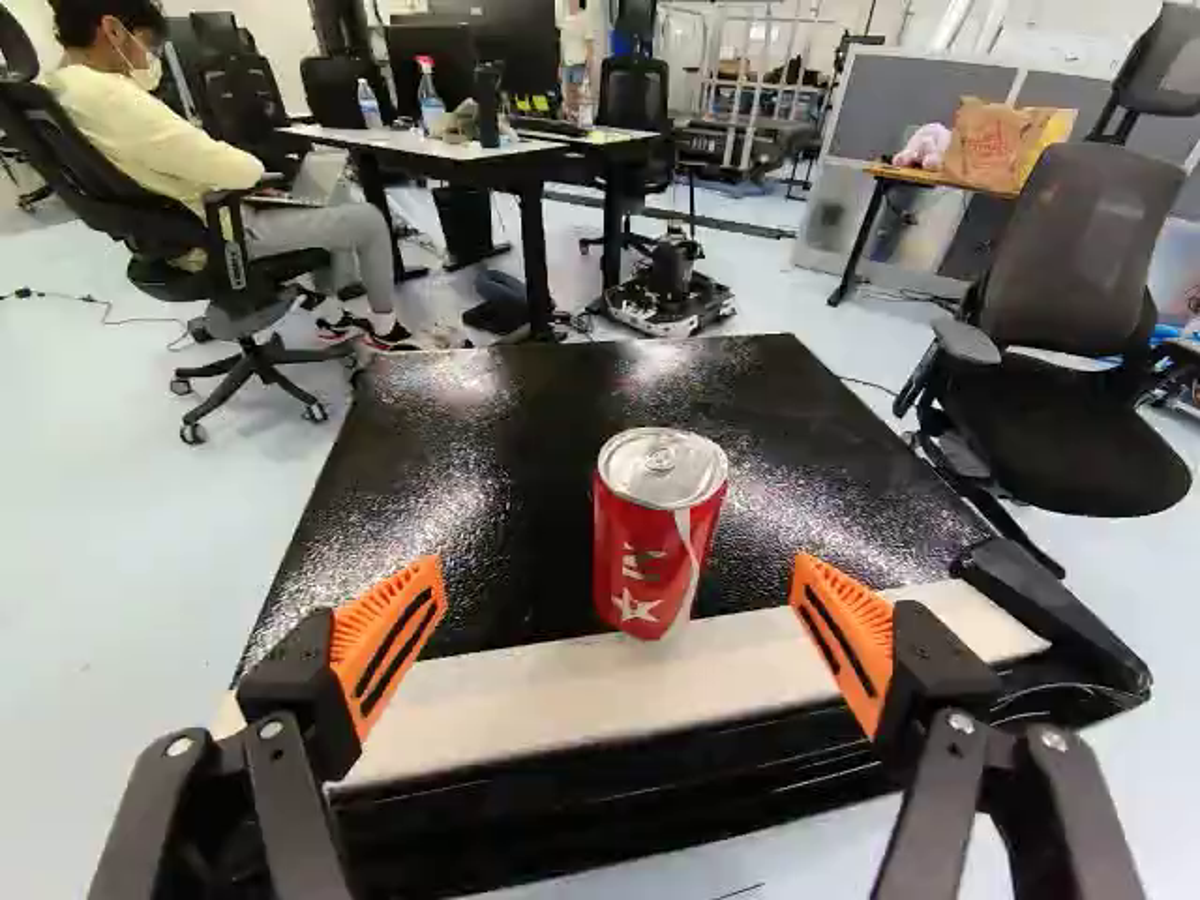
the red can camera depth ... 0.18 m
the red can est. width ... 0.05 m
